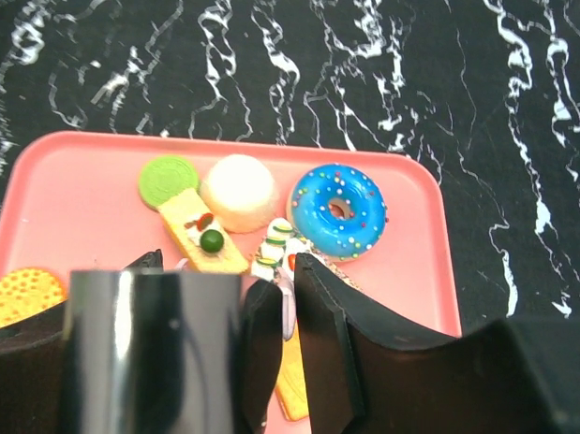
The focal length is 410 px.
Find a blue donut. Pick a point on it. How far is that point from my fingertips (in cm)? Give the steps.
Where the fingertips would meet: at (225, 261), depth ~ 14.9 cm
Blue donut: at (344, 238), depth ~ 26.3 cm
Forward = object depth - fingertip depth = 26.3 - 14.9 = 11.4 cm
Right of the fingertips ~ 7.1 cm
Down from the fingertips ~ -0.2 cm
Total distance = sqrt(forward**2 + right**2 + down**2) = sqrt(11.4**2 + 7.1**2 + (-0.2)**2) = 13.4 cm
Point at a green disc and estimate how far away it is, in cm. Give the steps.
Position in the image: (168, 177)
Edge pixels: (139, 190), (192, 166)
Size in pixels = sqrt((192 - 139)**2 + (190 - 166)**2) = 58 px
Actual size ~ 4.2 cm
Distance from the camera = focal length * actual size / size in pixels = 410 * 4.2 / 58 = 29.7 cm
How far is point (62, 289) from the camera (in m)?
0.256
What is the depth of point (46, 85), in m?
0.326
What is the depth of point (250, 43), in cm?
35.6
